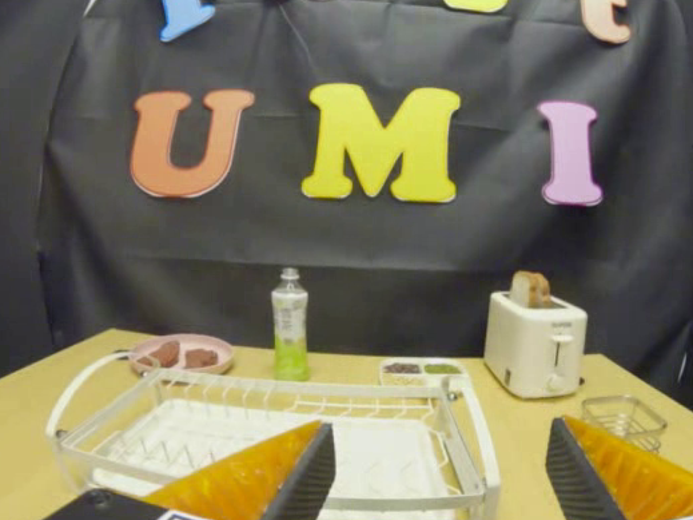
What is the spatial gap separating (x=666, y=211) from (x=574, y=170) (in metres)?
0.29

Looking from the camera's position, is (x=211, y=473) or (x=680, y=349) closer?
(x=211, y=473)

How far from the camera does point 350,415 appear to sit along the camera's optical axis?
0.55m

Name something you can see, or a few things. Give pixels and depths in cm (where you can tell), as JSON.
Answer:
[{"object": "small clear wire basket", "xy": [624, 419]}, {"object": "white toaster", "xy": [534, 340], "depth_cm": 59.5}, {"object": "white dish rack", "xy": [275, 420], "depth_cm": 52.0}, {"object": "green bottle", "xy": [290, 326], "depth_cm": 69.4}, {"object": "small tray", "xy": [421, 372], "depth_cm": 72.1}]

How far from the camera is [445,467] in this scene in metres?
0.41

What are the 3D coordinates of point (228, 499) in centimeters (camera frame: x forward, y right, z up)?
(9.3, -3.5, -7.0)

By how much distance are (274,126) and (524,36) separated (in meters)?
0.69

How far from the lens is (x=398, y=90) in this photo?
3.038 ft

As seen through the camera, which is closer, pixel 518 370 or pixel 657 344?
pixel 518 370

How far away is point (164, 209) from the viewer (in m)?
0.96

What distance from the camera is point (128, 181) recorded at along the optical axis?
0.96 m

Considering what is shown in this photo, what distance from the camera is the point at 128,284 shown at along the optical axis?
970mm

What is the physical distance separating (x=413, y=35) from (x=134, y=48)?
0.78 metres

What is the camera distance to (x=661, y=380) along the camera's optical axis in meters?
0.89

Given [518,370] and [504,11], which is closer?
[518,370]

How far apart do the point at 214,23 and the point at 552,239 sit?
1.08 meters

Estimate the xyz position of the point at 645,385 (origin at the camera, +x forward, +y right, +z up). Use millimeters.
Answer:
(596, 514, -264)

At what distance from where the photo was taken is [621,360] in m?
0.91
